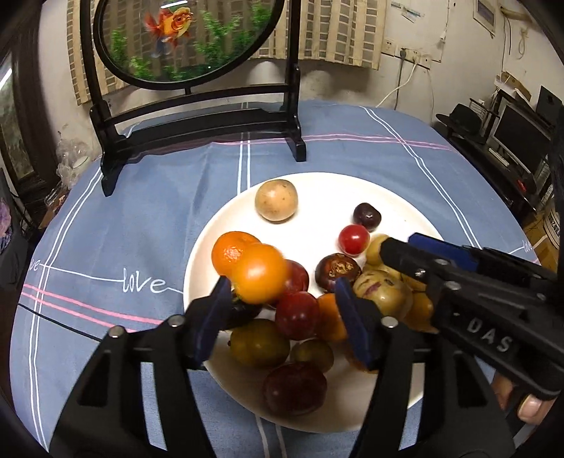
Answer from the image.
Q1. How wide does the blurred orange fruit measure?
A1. 3.5 cm

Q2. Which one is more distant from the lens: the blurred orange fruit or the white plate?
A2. The white plate

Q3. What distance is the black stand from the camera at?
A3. 31.4 cm

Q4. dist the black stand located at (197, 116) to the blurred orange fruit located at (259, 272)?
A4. 30.8 cm

